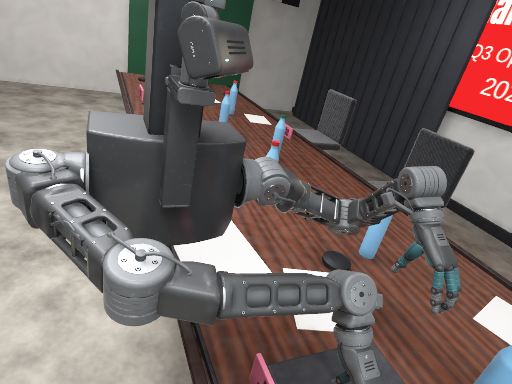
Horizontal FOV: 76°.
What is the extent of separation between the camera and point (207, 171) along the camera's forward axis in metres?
0.72

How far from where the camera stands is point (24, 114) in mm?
3954

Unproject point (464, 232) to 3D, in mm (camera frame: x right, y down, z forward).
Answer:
(2213, 430, 3478)

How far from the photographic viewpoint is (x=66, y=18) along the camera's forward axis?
16.068ft

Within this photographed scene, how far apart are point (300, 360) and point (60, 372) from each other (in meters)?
1.18

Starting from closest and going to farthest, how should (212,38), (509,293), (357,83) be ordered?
(212,38) < (509,293) < (357,83)

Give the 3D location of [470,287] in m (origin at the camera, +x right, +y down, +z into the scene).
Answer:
(0.847, 0.377, 1.293)

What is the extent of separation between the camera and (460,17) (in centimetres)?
363.7

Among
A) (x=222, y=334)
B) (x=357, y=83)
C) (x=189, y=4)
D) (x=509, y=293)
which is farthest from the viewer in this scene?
(x=357, y=83)

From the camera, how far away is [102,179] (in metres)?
0.66

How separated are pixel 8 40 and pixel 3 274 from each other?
4.54 metres

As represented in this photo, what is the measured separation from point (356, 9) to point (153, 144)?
5567 millimetres

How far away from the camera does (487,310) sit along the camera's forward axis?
118.1 centimetres

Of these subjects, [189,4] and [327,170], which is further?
[327,170]

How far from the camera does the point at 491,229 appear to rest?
354.2 centimetres

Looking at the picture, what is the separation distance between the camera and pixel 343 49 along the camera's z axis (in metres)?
5.42

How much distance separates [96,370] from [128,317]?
127.9 cm

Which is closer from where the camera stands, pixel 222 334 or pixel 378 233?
pixel 222 334

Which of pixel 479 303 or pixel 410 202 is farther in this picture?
pixel 479 303

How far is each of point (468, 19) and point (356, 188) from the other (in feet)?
9.89

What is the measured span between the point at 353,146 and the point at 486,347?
441.1cm

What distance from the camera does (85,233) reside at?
1.630ft

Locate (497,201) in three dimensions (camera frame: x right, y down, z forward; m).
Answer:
(2.596, 0.102, 3.521)
